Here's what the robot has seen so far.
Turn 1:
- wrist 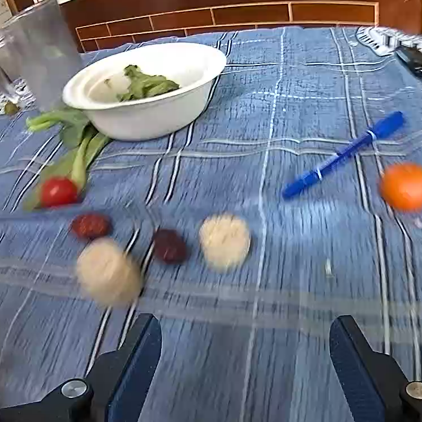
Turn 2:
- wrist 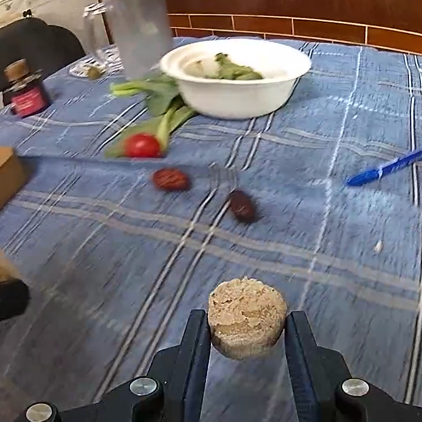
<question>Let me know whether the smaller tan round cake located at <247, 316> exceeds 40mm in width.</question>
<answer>No.</answer>
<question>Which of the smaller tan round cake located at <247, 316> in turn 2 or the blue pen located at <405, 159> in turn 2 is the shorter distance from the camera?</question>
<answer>That's the smaller tan round cake.</answer>
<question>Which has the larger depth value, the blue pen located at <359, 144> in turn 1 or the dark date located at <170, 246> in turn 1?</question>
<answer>The blue pen, I'd say.</answer>
